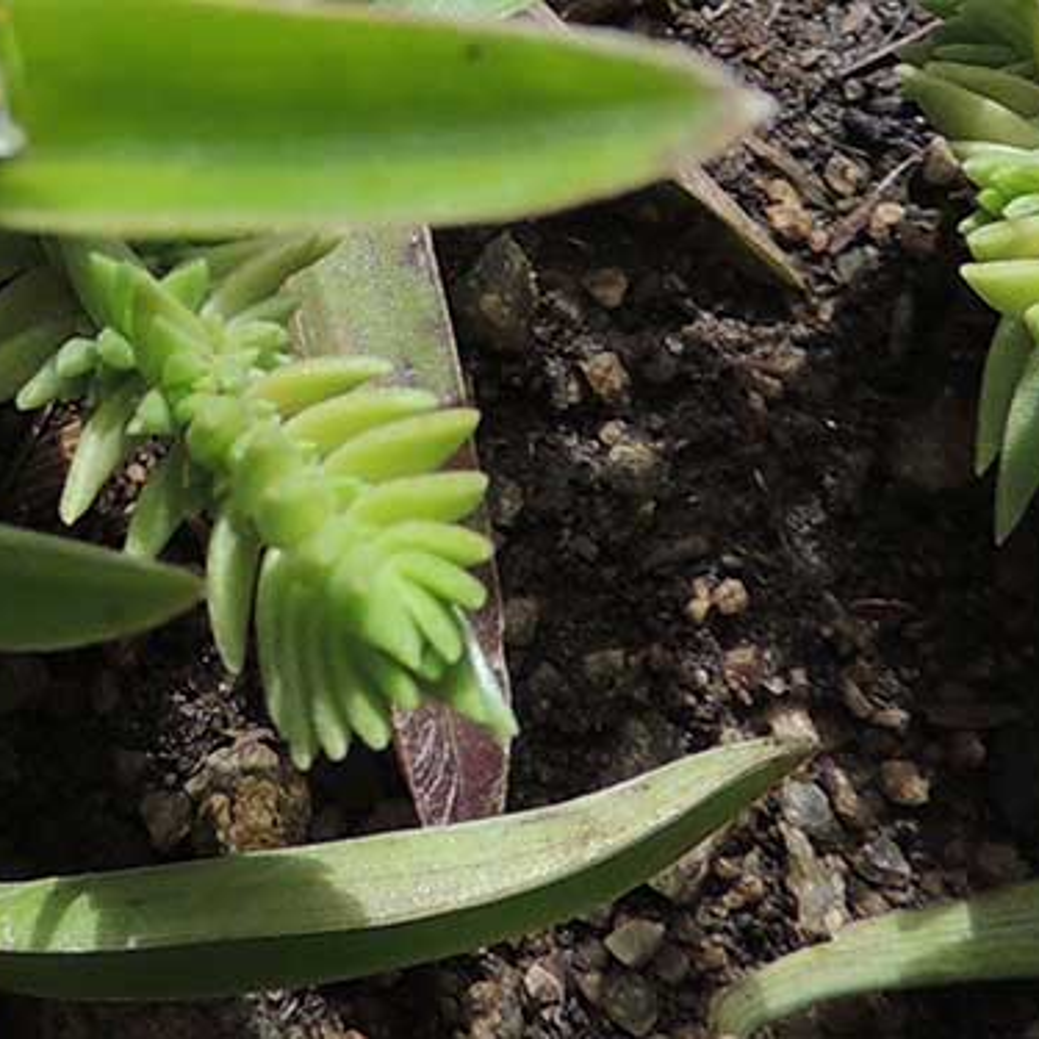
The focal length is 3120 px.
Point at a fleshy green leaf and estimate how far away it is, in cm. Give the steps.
Position in the image: (419, 344)
Edges: (369, 234), (475, 815)
Size in pixels = sqrt((475 - 369)^2 + (815 - 234)^2) = 591 px
Physical size ≈ 4.1 cm
Distance = focal length * physical size / size in pixels = 3120 * 4.1 / 591 = 21.6 cm
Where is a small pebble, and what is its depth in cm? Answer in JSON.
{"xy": [500, 297], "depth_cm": 23.1}
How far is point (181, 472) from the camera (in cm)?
19.4
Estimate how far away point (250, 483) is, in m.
0.185
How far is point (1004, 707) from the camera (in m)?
0.234
